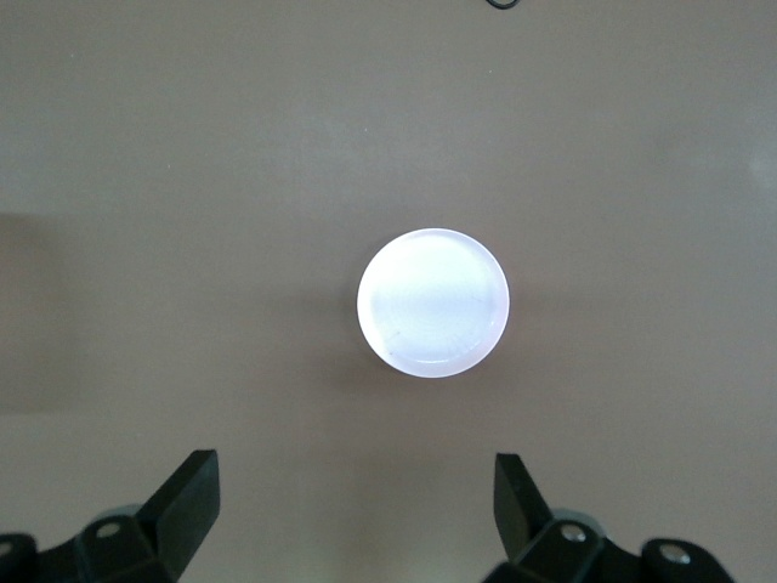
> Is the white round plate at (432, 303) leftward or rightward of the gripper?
right
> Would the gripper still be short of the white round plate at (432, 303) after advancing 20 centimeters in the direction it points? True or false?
True
